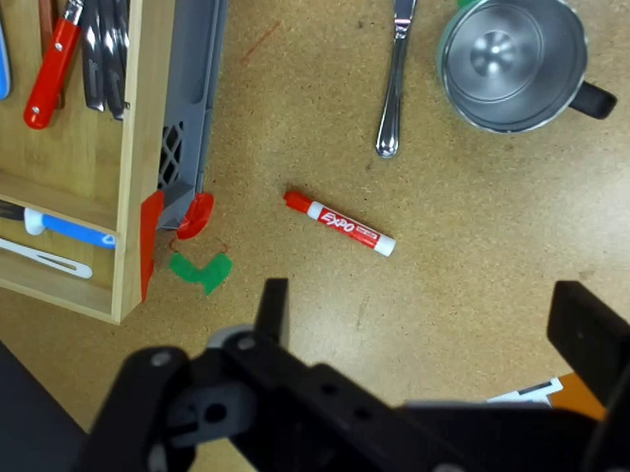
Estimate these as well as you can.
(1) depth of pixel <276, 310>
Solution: 0.134m
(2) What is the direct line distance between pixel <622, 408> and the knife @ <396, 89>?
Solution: 0.382m
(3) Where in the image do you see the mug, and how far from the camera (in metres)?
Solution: <558, 76>, 0.333m
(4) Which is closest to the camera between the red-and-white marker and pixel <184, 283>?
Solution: The red-and-white marker
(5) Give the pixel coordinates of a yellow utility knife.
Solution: I can't find the yellow utility knife in this picture.
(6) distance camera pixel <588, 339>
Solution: 0.134m
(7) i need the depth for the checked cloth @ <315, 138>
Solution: This image doesn't seem to have a checked cloth in it.
